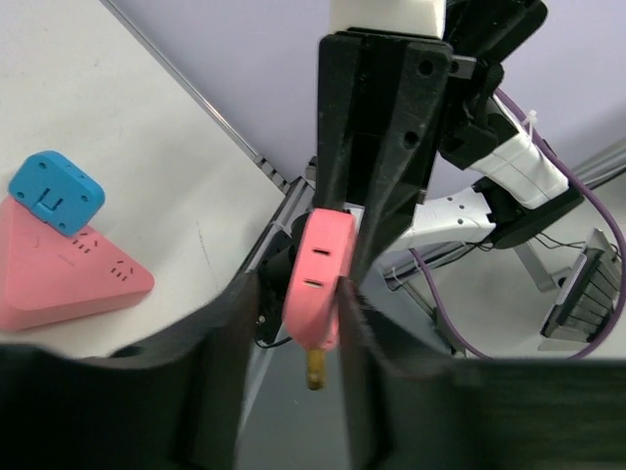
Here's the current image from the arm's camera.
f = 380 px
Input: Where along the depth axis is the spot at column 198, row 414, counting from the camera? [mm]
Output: 72mm
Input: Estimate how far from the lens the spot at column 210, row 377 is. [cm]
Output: 8.0cm
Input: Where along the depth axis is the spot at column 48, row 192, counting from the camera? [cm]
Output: 32.3cm
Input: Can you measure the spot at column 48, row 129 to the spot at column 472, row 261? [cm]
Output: 85.8cm
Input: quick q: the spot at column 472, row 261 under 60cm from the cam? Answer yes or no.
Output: no
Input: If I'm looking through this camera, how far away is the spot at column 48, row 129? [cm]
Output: 42.6cm
